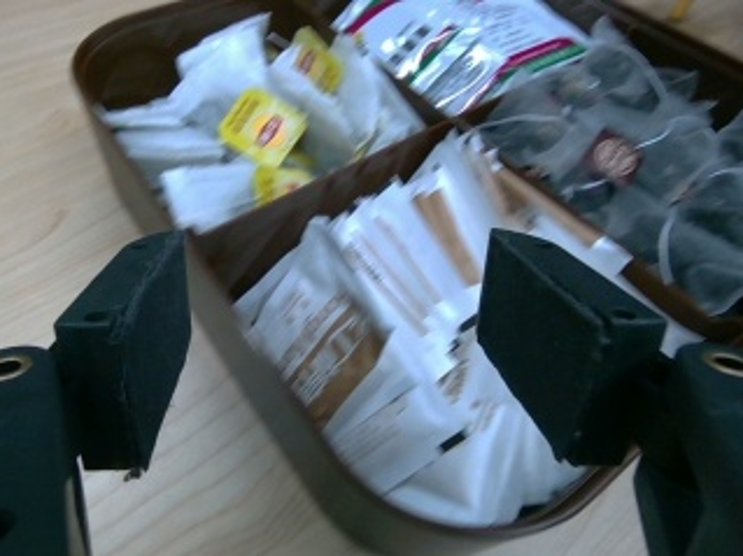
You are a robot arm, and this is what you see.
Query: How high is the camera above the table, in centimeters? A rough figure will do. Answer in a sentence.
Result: The camera is 18 cm above the table.
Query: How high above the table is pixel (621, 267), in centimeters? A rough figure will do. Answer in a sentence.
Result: Measured up from the table, pixel (621, 267) is at 5 cm.
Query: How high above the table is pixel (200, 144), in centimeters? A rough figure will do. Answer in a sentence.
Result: Relative to the table, the height of pixel (200, 144) is 5 cm.
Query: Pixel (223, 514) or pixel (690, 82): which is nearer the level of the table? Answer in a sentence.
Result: The one that's lower is pixel (223, 514).
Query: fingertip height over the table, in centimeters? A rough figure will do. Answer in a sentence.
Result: The tool tip's height over the table is 10 cm.
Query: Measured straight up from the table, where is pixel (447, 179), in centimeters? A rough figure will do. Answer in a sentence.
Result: Pixel (447, 179) is 5 cm above the table.
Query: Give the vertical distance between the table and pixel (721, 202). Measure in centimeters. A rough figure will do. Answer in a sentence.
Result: Relative to the table, the height of pixel (721, 202) is 5 cm.
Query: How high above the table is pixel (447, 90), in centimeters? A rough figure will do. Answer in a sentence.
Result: Pixel (447, 90) is 4 cm above the table.
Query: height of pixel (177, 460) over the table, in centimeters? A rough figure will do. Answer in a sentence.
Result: Measured up from the table, pixel (177, 460) is at 0 cm.
